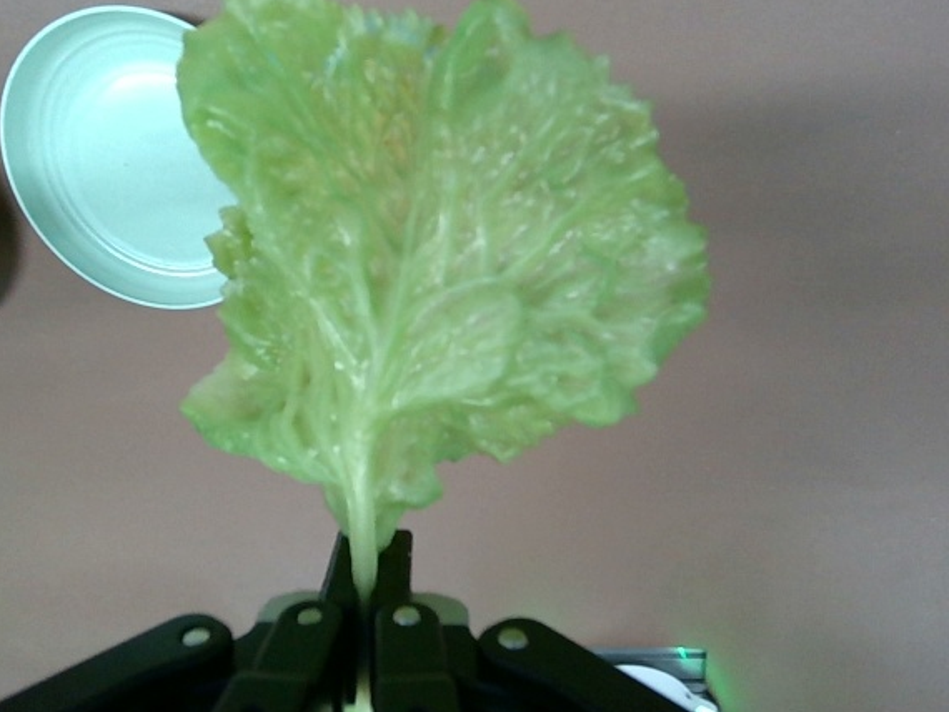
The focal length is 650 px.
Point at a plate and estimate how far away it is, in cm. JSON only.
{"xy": [114, 187], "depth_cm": 45.2}
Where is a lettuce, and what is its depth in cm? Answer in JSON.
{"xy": [458, 253], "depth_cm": 12.3}
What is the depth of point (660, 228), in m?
0.129
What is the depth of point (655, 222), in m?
0.128
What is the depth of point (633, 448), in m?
0.522
